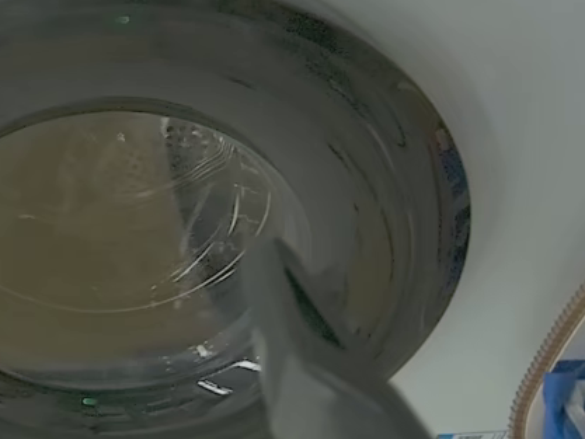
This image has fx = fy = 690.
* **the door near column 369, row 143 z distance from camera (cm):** 45
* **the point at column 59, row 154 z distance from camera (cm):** 47
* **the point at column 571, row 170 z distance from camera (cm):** 57
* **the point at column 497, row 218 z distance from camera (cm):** 58
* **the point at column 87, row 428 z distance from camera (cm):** 61
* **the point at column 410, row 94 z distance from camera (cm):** 43
